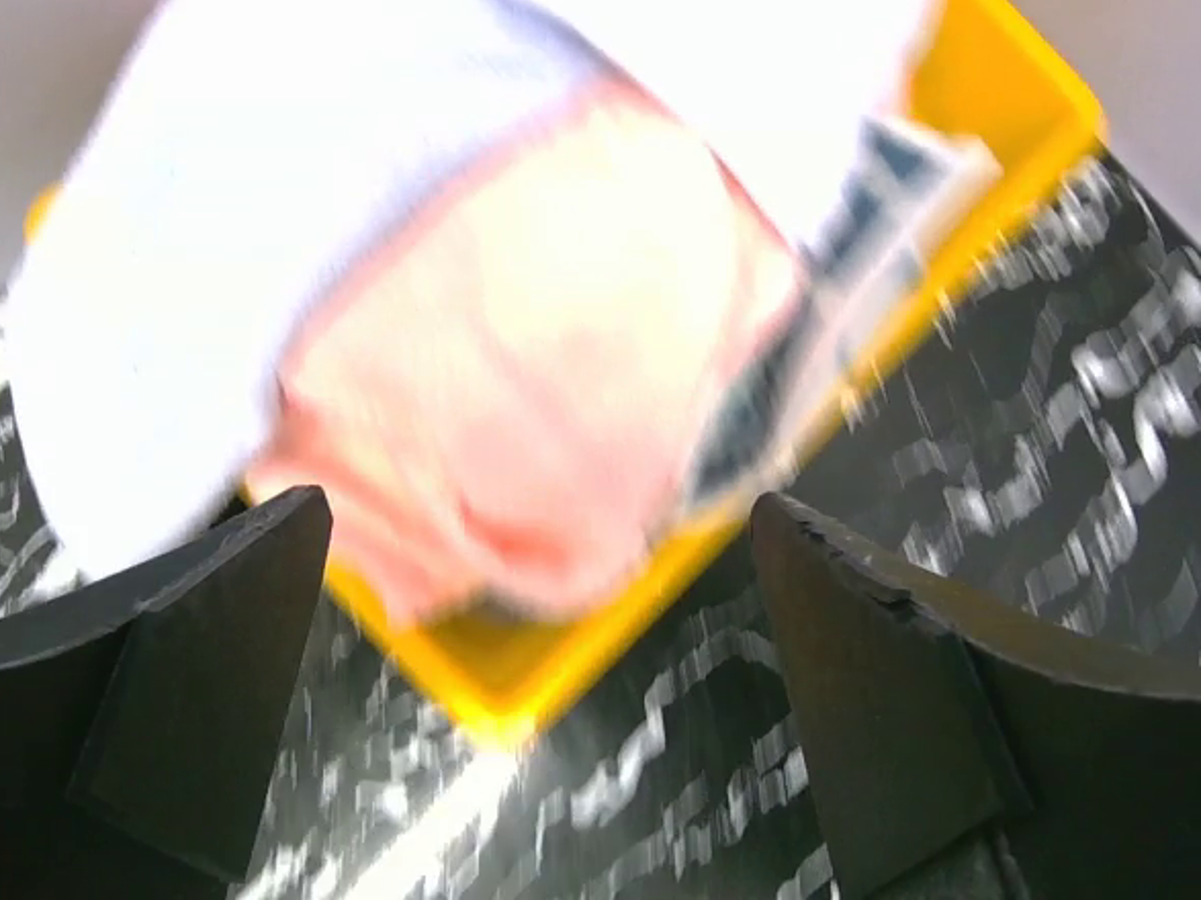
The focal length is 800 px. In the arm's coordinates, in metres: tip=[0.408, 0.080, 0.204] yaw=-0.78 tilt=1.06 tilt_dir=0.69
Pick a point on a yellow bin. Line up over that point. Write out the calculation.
Yellow bin: pixel (993, 82)
Going straight down, the gripper lands at: (489, 536)
Error right in the picture ≈ 0.227 m
Error up in the picture ≈ 0.207 m
Picture right, in the arm's axes = (cos(yaw), sin(yaw)) = (cos(-0.78), sin(-0.78)) = (0.711, -0.703)
Picture up, in the arm's axes = (-sin(yaw), cos(yaw)) = (0.703, 0.711)
Move = error right × picture right + error up × picture up = 0.227 × (0.711, -0.703) + 0.207 × (0.703, 0.711) = (0.307, -0.012) m
New position = tip + move = (0.408, 0.080) + (0.307, -0.012) = (0.715, 0.068) m
Length of the move = √(0.307² + (-0.012)²) = 0.307 m
Already lined up (within 0.02 m)? 0.307 ≥ 0.02, so no
